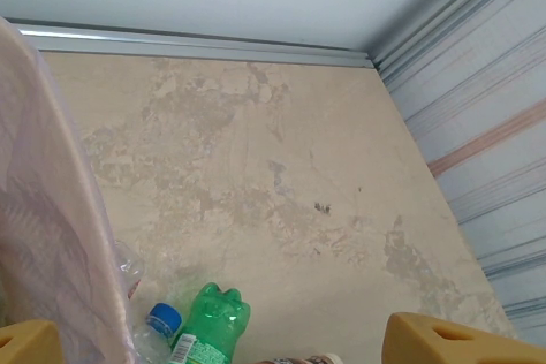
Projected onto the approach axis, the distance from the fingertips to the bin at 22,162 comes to 11.7 centimetres.
